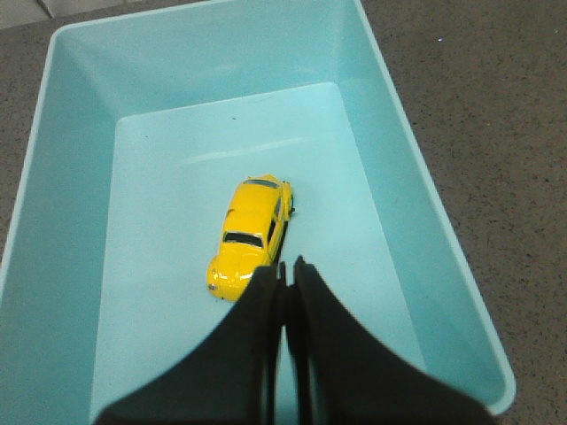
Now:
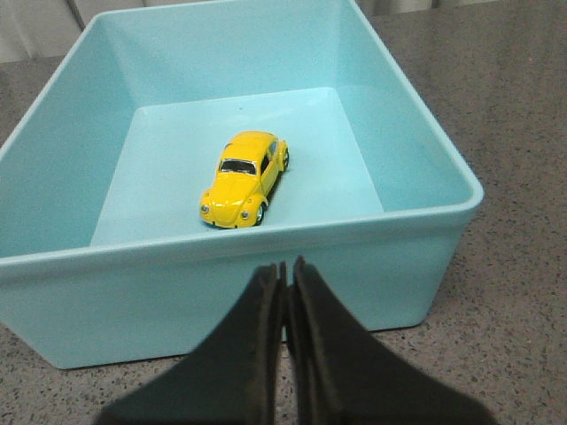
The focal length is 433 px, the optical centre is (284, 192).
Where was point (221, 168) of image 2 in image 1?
[225, 238]
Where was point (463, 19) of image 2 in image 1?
out of view
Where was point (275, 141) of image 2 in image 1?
[279, 199]
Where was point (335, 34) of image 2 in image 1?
[338, 31]
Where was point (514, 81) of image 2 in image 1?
[536, 69]
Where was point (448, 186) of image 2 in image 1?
[477, 347]
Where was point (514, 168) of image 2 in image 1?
[530, 206]
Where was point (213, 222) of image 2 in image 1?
[222, 298]
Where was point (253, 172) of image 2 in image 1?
[260, 244]
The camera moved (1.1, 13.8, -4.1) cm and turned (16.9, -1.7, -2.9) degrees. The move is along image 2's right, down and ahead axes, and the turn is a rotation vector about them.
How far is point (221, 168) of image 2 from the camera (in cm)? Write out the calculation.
Match in image 1: (225, 238)
Lens distortion: small
With the camera's turn undone = (225, 238) rotated by (-16.9, 1.7, 2.9) degrees = (228, 372)
Disparity in y = 372 - 168 = 204 px
Pixels from centre = 372 - 192 = 180 px
Depth = (focal length * move down - pixels from centre * move ahead) / disparity = (433 * 13.8 - 180 * (-4.1)) / 204 = (5975.4 - (-738)) / 204 = 6713.4 / 204 = 32.9 cm
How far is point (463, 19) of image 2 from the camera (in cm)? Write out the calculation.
Match in image 1: out of view, so can't triangulate
Estimated depth ~ 60.4 cm
